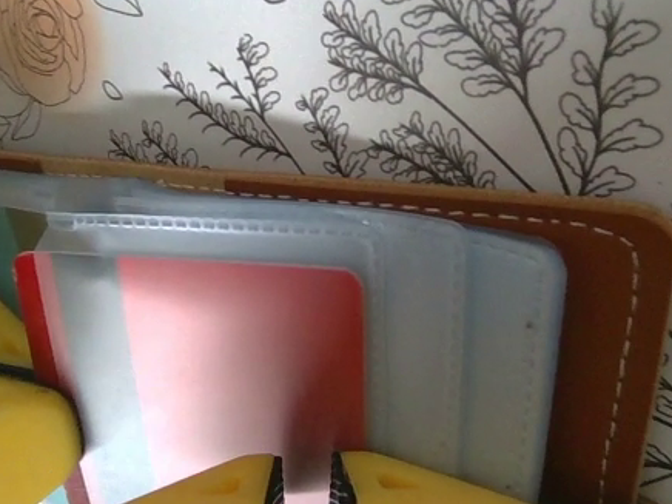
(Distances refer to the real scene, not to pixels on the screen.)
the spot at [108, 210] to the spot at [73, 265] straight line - 10 mm.
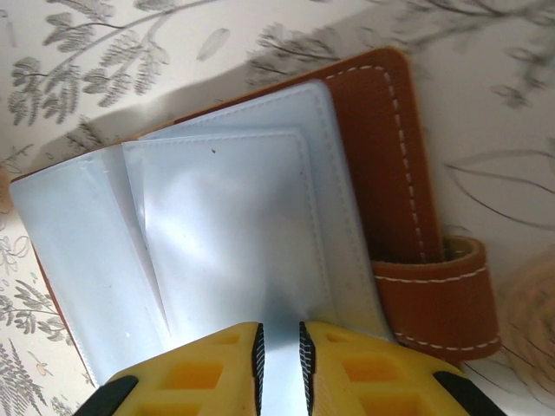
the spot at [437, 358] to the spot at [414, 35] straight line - 68 mm.
